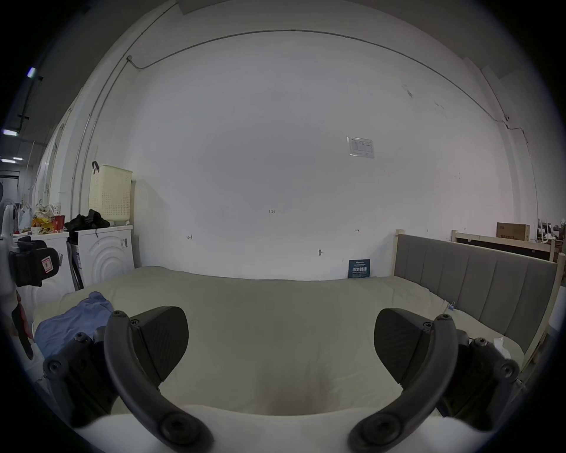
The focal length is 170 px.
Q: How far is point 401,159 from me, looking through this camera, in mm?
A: 1087
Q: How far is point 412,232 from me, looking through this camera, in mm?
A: 1113
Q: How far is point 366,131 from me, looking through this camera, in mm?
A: 1088
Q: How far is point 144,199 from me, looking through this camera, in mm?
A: 1171
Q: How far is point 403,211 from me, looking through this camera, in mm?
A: 1110
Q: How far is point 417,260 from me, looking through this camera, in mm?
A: 786
